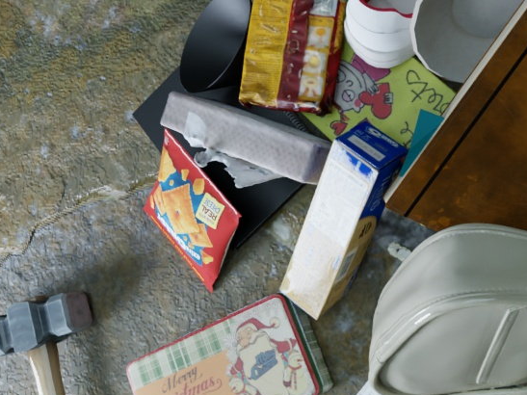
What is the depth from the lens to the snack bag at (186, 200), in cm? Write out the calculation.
Edge pixels: (164, 130), (212, 291)
Physical size parallel to the image plane ~ 17.9 cm
Size in pixels = sqrt((212 - 164)**2 + (291 - 130)**2) = 168 px
Focal length ~ 880 px
Depth = focal length * physical size / size in pixels = 880 * 17.9 / 168 = 93.8 cm
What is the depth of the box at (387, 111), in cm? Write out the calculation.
Edge pixels: (342, 47), (447, 107)
Physical size parallel to the image plane ~ 12.3 cm
Size in pixels = sqrt((447 - 342)**2 + (107 - 47)**2) = 121 px
Depth = focal length * physical size / size in pixels = 880 * 12.3 / 121 = 89.5 cm
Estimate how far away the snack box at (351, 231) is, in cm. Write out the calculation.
Edge pixels: (377, 129), (302, 310)
Physical size parallel to the image plane ~ 19.1 cm
Size in pixels = sqrt((377 - 302)**2 + (310 - 129)**2) = 196 px
Depth = focal length * physical size / size in pixels = 880 * 19.1 / 196 = 85.8 cm
